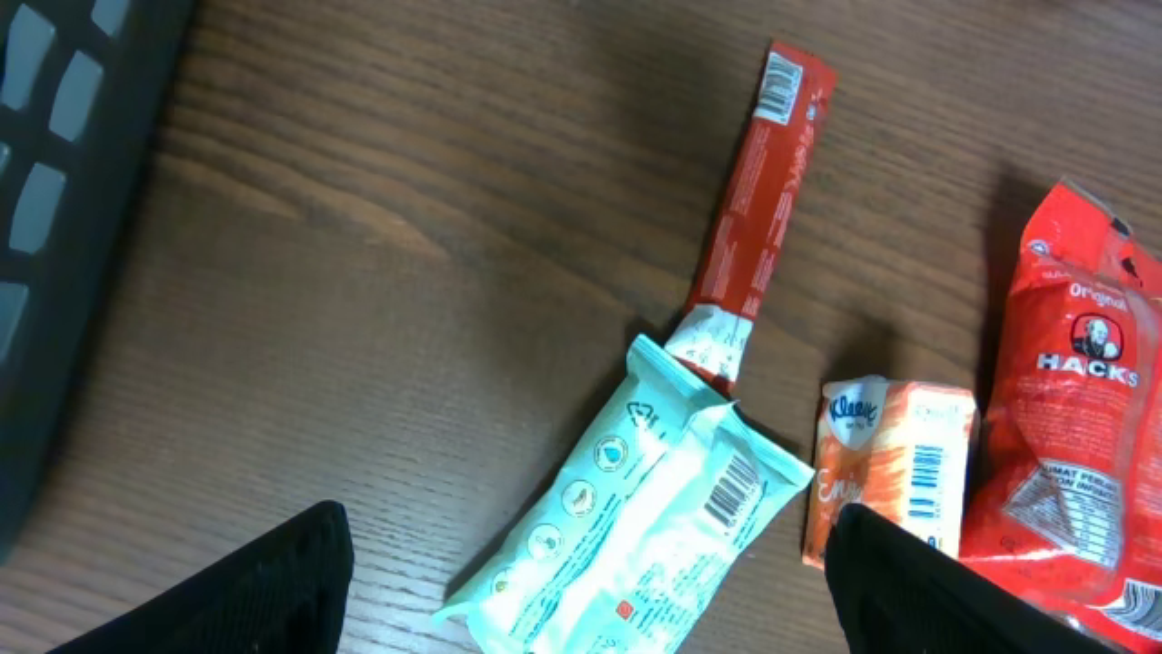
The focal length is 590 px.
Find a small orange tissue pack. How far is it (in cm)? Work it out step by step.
Pixel: (894, 433)
Edge pixels: (816, 468), (962, 485)
Size in the image = √((962 − 816)² + (485 − 468)²) = 147 px
Actual size ≈ 5.1 cm
Distance = focal length × actual size / size in the image = 590 × 5.1 / 147 = 20.5 cm
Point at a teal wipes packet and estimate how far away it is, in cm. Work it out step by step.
Pixel: (600, 580)
Edge pixels: (553, 486), (708, 600)
Size in the image = √((708 − 553)² + (600 − 486)²) = 192 px
Actual size ≈ 6.9 cm
Distance = focal length × actual size / size in the image = 590 × 6.9 / 192 = 21.2 cm
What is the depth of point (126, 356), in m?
0.22
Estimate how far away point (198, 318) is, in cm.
22.5
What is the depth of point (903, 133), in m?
0.26
